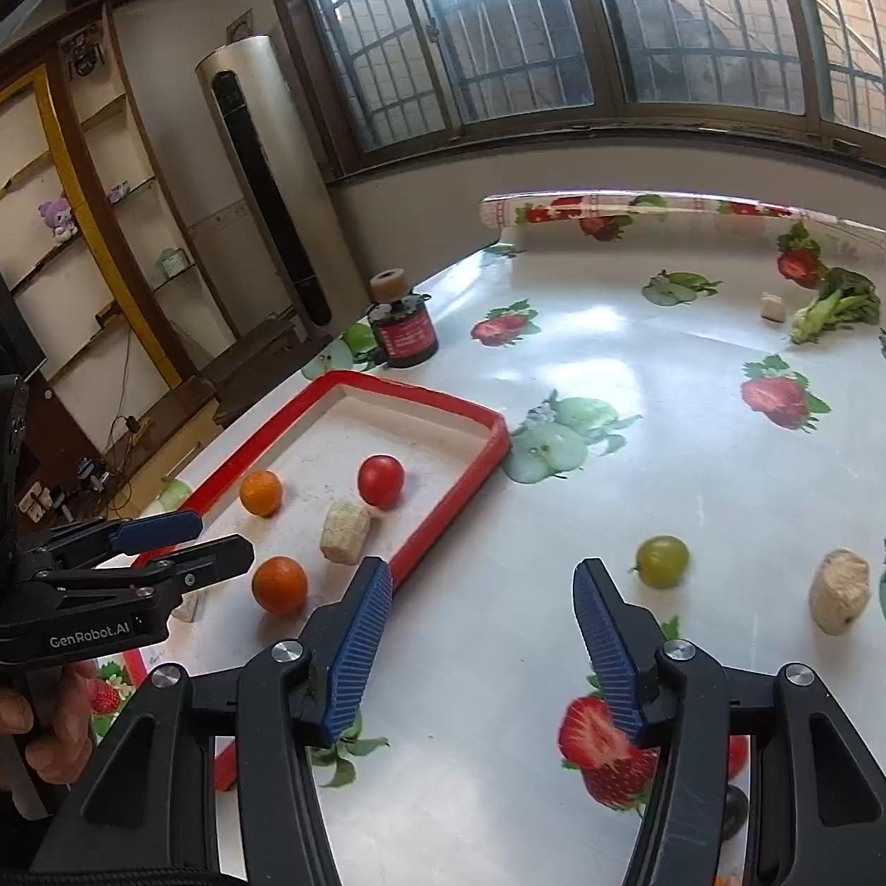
### Given a maximum jaw aperture of 55 mm, is the red tomato at [380, 474] narrow enough to be grasped between the jaws? Format: JSON
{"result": true}

### Which lateral direction should the small orange at [278, 582] be displaced in so that it is horizontally centred in the frame, the camera remaining stationary? Format: JSON
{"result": "right"}

